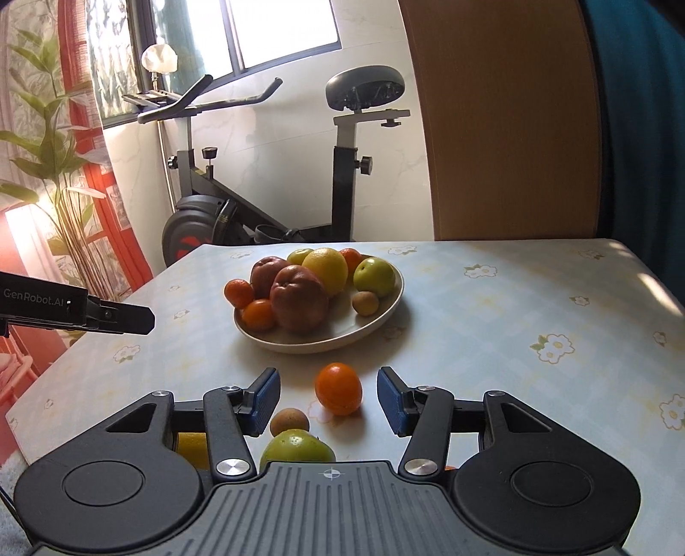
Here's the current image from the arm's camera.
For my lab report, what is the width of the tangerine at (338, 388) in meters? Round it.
The real-world width of the tangerine at (338, 388) is close to 0.04 meters.
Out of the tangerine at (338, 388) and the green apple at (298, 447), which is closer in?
Looking at the tangerine at (338, 388) and the green apple at (298, 447), the camera sits closer to the green apple.
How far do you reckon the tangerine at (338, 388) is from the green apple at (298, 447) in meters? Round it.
Between the tangerine at (338, 388) and the green apple at (298, 447), the distance is 0.06 meters.
